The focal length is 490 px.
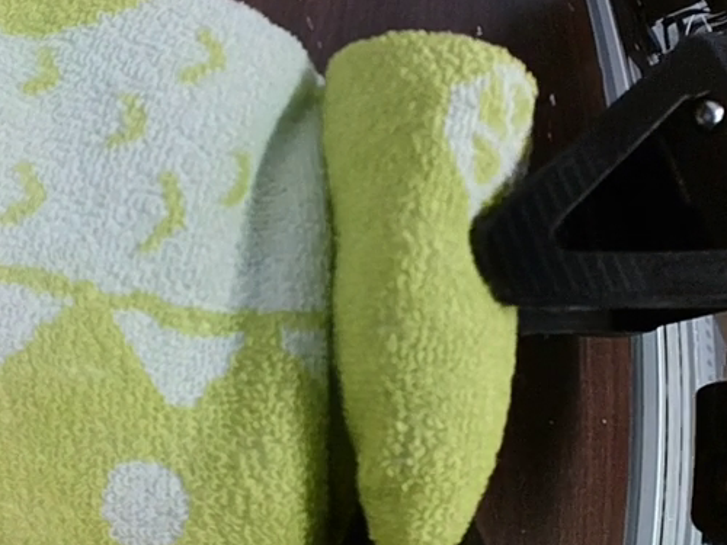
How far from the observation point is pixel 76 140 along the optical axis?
0.068 meters

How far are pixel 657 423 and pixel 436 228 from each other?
22.1 centimetres

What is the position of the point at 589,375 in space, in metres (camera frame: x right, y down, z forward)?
(0.090, 0.042, 0.179)

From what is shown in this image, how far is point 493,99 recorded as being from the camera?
0.082 meters

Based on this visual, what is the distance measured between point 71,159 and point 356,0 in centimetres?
10.6

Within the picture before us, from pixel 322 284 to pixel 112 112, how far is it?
0.047 meters

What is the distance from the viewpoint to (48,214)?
0.066m

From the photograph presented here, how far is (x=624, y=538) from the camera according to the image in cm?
18.1

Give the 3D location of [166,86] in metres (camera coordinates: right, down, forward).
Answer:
(-0.034, -0.031, 0.074)

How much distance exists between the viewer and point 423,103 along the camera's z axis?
0.257 ft

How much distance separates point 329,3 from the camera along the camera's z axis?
13.0 cm

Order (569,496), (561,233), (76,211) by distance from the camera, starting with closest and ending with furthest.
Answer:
(76,211) → (561,233) → (569,496)

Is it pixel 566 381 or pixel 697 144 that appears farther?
pixel 566 381

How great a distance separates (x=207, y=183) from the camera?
0.254 ft

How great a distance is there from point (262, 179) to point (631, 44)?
0.361 m

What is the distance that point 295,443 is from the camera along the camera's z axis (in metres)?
0.077

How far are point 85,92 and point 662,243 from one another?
120 millimetres

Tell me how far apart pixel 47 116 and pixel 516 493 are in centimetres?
15.6

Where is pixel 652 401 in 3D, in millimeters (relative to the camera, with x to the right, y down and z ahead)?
(150, 69, 220)

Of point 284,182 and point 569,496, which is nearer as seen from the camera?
point 284,182

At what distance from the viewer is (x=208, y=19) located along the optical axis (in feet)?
0.257

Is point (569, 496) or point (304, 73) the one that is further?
point (569, 496)

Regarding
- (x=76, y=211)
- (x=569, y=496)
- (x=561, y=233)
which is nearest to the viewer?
(x=76, y=211)
